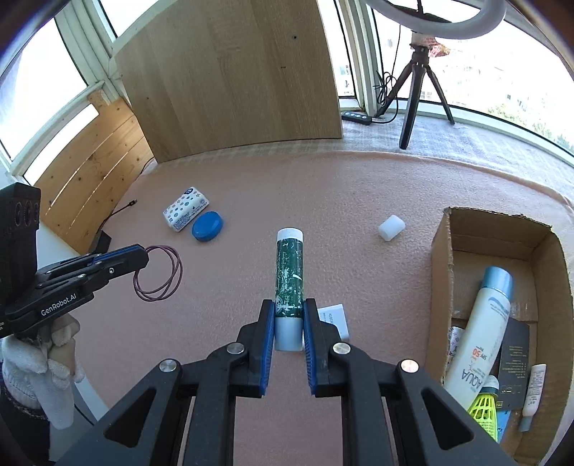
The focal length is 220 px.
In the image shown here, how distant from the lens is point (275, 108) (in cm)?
35.9

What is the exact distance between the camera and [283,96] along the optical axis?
337 millimetres

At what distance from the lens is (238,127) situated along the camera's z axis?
414mm

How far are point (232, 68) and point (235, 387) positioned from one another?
1.547ft

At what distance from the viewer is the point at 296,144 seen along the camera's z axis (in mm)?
391

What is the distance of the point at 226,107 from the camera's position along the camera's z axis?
38.2cm

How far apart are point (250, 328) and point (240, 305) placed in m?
0.157

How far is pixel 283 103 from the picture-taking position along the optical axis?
0.347 meters

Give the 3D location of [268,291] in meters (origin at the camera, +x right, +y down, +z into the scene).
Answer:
(-0.021, 0.047, 0.242)

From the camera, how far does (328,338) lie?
0.279ft

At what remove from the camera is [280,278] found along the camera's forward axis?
0.396 feet

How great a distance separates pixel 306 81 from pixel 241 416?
18.96 inches

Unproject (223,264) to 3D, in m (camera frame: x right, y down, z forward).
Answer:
(-0.084, 0.019, 0.281)

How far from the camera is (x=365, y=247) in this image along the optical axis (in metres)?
0.239

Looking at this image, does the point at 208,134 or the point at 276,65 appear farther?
the point at 208,134

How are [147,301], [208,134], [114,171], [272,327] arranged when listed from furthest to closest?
[114,171]
[208,134]
[147,301]
[272,327]

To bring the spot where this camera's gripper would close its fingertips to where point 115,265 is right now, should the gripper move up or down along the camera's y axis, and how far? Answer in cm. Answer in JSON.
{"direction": "up", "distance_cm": 2.3}

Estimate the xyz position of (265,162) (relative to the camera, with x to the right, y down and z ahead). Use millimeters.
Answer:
(-41, -159, 383)

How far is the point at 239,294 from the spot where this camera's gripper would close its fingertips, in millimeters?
136

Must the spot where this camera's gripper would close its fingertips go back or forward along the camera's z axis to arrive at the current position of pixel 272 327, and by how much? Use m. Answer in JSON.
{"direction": "back", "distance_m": 0.030}

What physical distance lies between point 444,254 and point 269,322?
153 mm

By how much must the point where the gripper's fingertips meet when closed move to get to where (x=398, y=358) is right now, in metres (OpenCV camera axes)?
(0.100, 0.064, 0.038)

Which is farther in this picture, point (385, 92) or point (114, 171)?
point (114, 171)

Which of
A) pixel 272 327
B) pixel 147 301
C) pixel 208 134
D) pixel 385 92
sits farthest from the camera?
pixel 208 134

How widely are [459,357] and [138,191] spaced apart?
2.391 ft

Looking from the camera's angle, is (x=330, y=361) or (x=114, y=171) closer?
(x=330, y=361)

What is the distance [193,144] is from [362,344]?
55.7 cm
